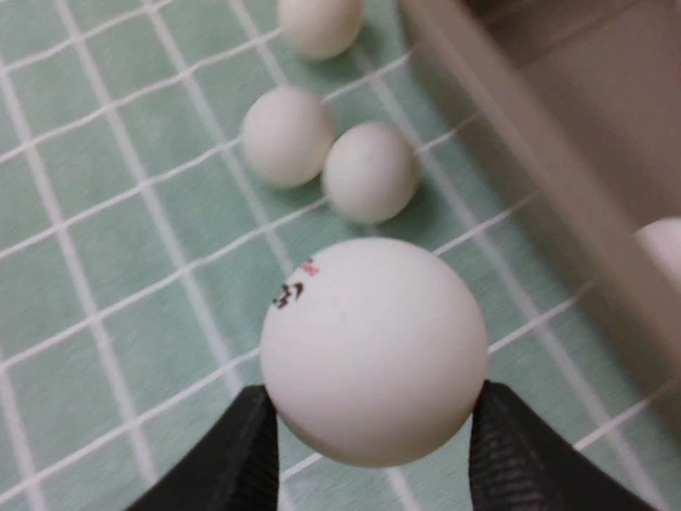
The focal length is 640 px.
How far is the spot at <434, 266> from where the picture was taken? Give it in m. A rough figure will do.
approx. 0.11 meters
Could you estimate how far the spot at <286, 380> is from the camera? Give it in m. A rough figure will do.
approx. 0.11 meters
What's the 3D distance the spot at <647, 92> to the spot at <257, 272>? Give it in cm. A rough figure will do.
approx. 19 centimeters
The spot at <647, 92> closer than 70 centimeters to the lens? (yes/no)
yes
